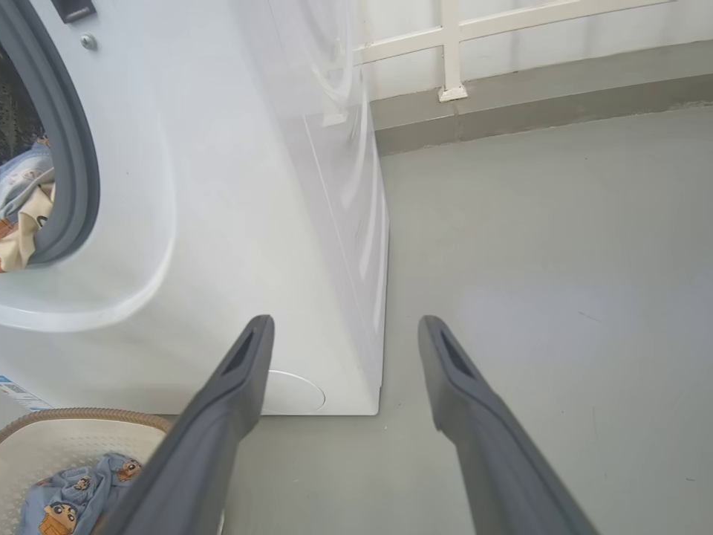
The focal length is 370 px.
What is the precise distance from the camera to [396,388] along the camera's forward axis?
0.47 m

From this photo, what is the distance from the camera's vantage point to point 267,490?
407mm

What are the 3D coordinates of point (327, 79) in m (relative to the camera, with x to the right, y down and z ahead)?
(-0.024, -0.158, 0.298)

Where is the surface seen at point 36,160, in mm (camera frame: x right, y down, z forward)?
(-292, -98, 303)

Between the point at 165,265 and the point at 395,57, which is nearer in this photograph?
the point at 165,265

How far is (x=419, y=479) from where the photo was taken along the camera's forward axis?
1.258ft

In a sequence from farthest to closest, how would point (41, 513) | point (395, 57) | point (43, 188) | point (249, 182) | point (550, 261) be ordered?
point (395, 57)
point (550, 261)
point (41, 513)
point (43, 188)
point (249, 182)

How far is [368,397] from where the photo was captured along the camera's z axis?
1.295 feet

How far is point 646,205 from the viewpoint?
599 millimetres

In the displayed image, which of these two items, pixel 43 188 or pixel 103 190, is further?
pixel 43 188

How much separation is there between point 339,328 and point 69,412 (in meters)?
0.33

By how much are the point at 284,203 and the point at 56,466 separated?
0.48m

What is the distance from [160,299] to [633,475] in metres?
0.47

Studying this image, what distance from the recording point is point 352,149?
1.280 feet

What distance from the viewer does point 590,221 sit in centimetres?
60.3

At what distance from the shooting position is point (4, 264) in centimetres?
28.2

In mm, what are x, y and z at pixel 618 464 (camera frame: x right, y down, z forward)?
(254, 191, 355)

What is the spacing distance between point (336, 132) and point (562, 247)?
1.416 ft

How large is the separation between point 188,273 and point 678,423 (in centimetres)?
49.0

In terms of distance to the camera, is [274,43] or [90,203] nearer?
[274,43]

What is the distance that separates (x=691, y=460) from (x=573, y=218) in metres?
0.38

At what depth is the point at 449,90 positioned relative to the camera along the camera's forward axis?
2.887 feet

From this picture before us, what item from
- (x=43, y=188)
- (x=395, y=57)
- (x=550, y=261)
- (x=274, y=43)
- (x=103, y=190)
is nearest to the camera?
(x=274, y=43)
